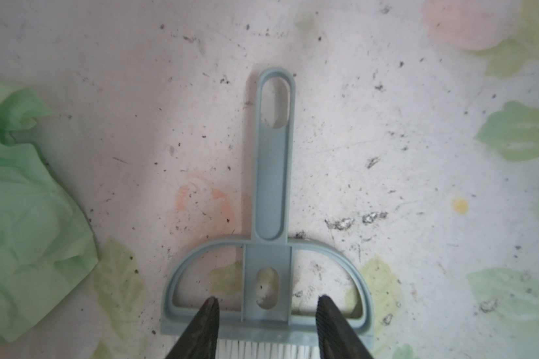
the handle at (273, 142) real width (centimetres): 1.8
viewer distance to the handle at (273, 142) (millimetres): 113
